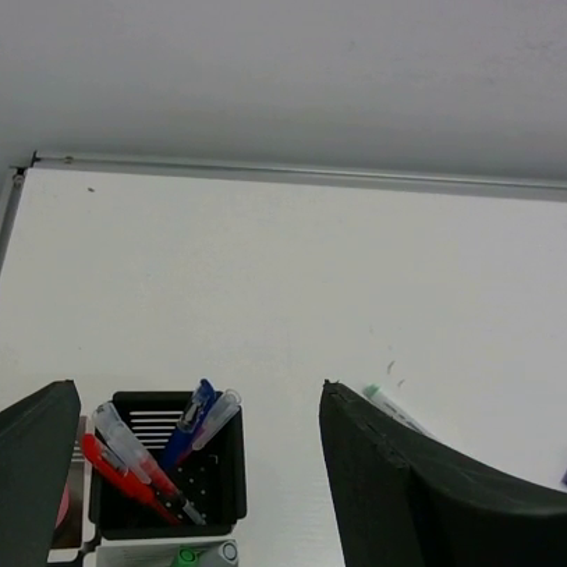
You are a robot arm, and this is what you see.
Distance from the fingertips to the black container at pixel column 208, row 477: 278 mm.
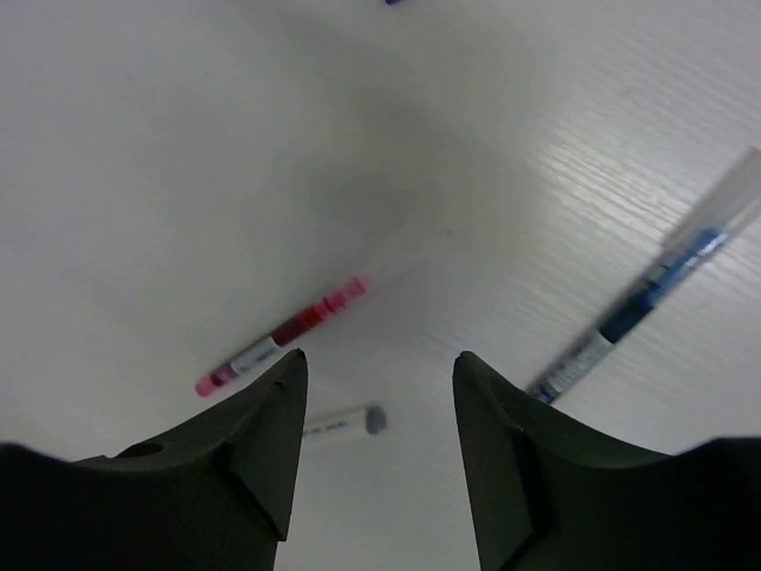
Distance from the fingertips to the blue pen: 138 mm.
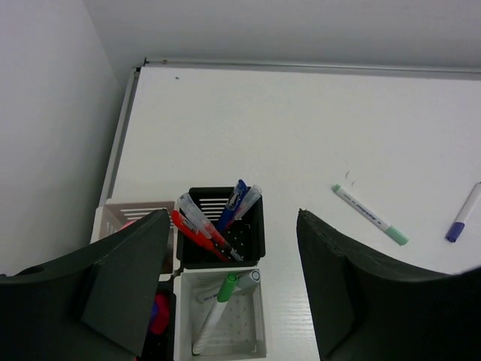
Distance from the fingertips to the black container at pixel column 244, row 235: 255 mm.
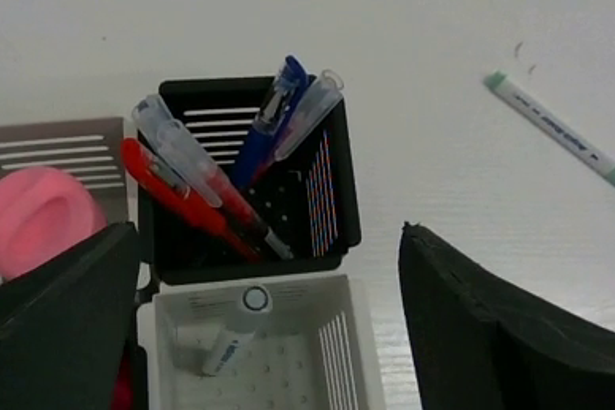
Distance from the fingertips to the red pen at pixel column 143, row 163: 93 mm.
